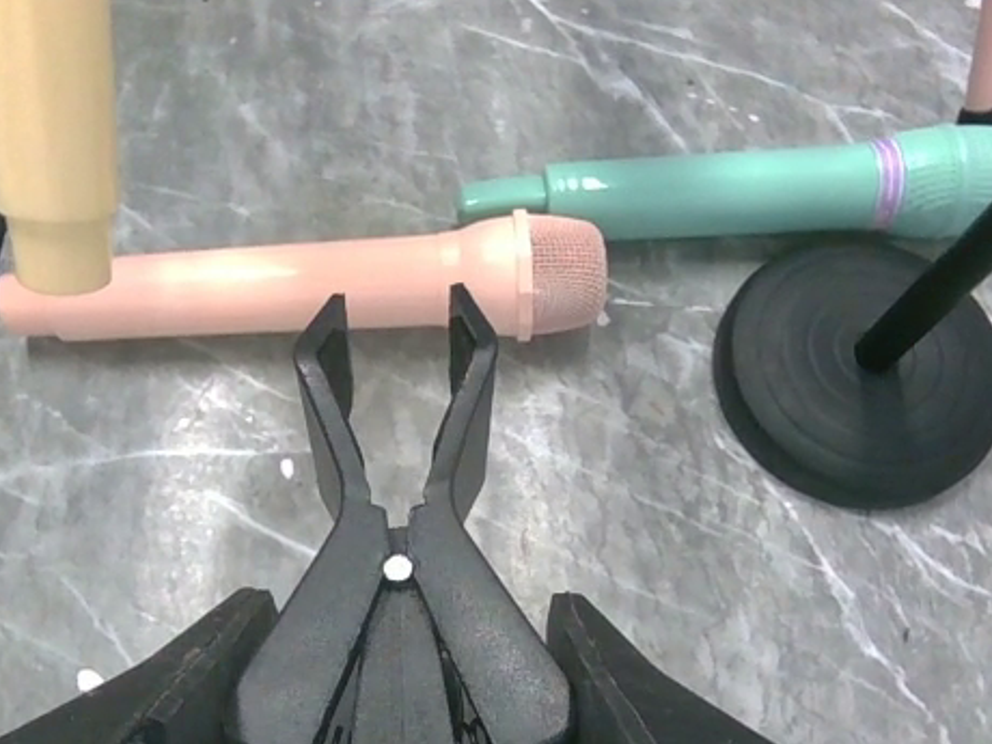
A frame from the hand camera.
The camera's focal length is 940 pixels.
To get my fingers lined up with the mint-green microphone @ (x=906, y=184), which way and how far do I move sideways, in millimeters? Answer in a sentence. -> The sideways correction needed to align the end effector with the mint-green microphone @ (x=906, y=184) is 188 mm to the right.
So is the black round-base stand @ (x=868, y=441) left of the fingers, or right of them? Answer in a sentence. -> To grasp the black round-base stand @ (x=868, y=441), the jaws have to slide right.
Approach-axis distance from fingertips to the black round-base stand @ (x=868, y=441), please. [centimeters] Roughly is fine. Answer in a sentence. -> In the gripper's forward direction, the gap from the tips to the black round-base stand @ (x=868, y=441) measures 16 cm.
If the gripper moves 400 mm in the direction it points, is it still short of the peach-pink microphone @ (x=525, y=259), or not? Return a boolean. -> false
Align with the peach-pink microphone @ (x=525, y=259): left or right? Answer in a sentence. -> Relative to the gripper, the peach-pink microphone @ (x=525, y=259) is on the right.
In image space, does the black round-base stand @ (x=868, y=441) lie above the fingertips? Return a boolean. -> True.
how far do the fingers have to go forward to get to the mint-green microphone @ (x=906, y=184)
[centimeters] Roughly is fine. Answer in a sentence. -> Along the tool axis, the mint-green microphone @ (x=906, y=184) sits beyond the tool tip by 25 cm.
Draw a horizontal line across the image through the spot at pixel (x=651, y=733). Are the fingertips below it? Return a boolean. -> False.
